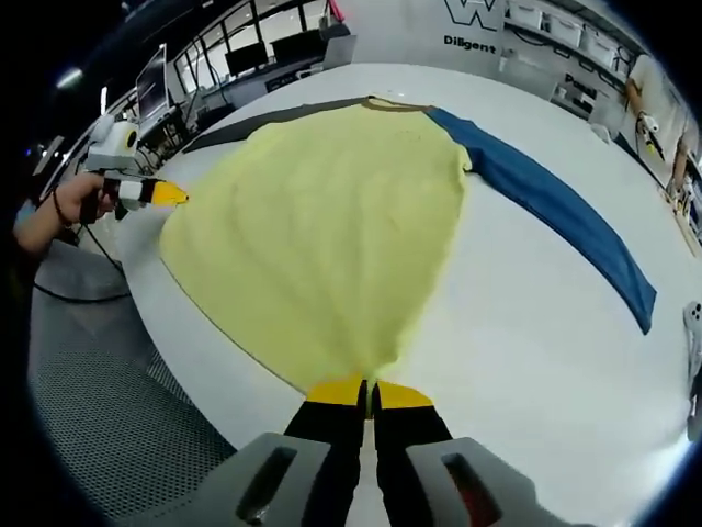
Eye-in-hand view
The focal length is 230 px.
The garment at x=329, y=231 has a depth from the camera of 7.0 inches.
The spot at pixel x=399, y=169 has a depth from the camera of 8.4 inches.
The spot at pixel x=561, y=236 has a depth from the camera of 6.3 inches.
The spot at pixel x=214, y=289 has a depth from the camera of 6.4 inches.
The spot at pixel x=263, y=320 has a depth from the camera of 5.7 inches.
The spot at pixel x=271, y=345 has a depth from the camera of 5.3 inches.
